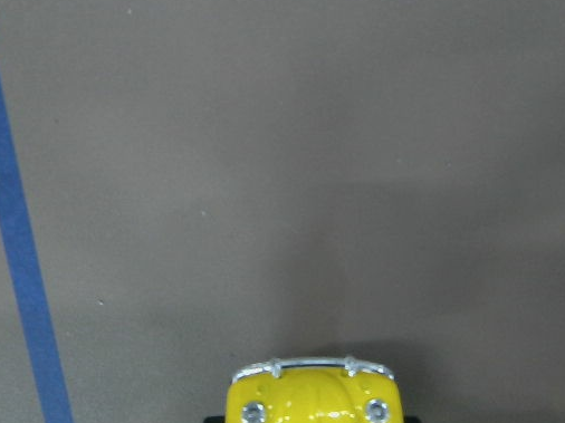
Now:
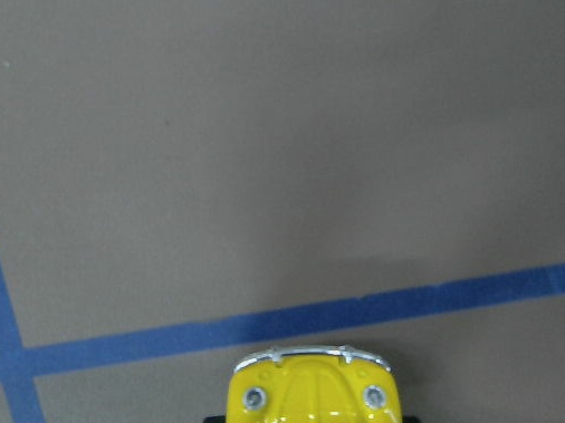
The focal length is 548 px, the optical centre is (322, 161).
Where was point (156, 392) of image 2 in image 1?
out of view
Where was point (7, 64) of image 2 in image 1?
[98, 296]
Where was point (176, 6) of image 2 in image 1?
[250, 264]
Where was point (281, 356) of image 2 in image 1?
moved
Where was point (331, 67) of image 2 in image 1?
[377, 322]
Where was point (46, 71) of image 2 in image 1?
[131, 305]
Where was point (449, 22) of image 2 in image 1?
[481, 295]
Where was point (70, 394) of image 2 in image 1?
out of view
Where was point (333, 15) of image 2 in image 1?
[383, 282]
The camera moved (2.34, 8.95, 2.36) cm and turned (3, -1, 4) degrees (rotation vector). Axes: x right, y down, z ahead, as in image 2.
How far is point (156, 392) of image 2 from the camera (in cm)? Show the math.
Match in image 1: out of view, so can't triangulate
Estimated depth ≈ 17.8 cm
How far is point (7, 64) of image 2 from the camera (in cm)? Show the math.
Match in image 1: (98, 296)
Lens distortion: small
Without the rotation = (98, 296) rotated by (-3, 1, -4) degrees = (117, 341)
Disparity in y = 341 - 64 = 277 px
Pixels from centre = 341 - 161 = 180 px
Depth = (focal length · move down - pixels from centre · move ahead) / disparity = (548 · 8.95 - 180 · 2.36) / 277 = (4904.6 - 424.8) / 277 = 4479.8 / 277 = 16.2 cm
